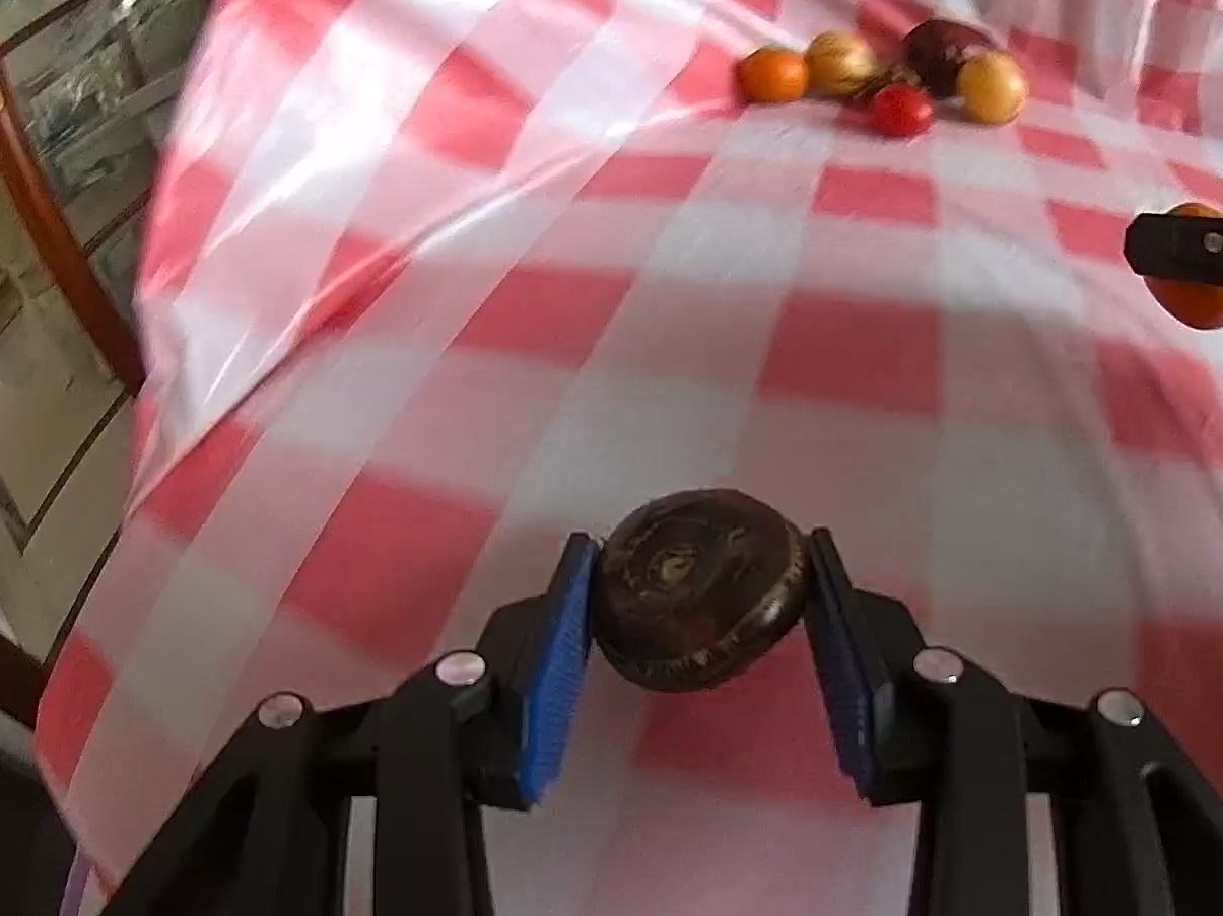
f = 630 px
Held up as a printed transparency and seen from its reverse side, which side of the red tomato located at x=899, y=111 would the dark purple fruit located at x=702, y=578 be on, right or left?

right

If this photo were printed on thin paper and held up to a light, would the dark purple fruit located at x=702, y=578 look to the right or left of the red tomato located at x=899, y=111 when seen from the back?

right

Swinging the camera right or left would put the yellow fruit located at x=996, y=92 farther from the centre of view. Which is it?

left

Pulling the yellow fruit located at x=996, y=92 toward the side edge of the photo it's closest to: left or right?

right

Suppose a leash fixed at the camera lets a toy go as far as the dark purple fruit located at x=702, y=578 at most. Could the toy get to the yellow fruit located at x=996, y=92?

no

